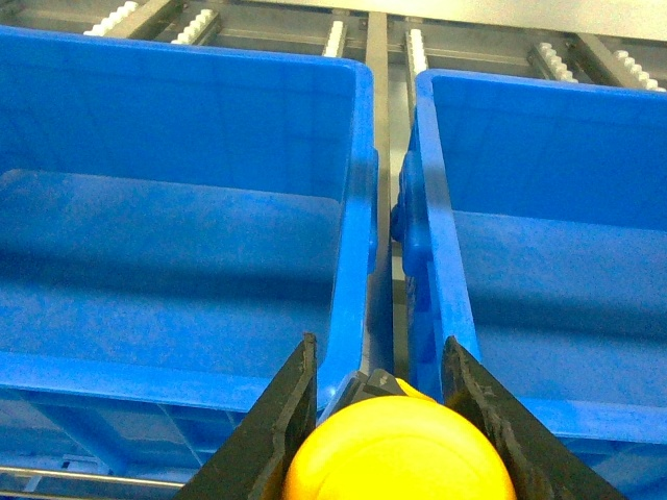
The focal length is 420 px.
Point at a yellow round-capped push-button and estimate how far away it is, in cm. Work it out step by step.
Location: (388, 447)
Edge pixels: (300, 447), (493, 447)
Span in the image = 493 - 300 = 193 px
True span ≈ 3.1 cm
Distance from the camera = focal length × true span / span in the image = 420 × 3.1 / 193 = 6.7 cm
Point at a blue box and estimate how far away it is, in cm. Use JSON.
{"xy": [528, 221], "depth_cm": 48.5}
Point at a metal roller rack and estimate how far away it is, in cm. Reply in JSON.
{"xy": [522, 39], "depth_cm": 89.5}
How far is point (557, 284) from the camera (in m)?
0.434
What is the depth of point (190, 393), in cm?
16.5
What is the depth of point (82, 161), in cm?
46.9
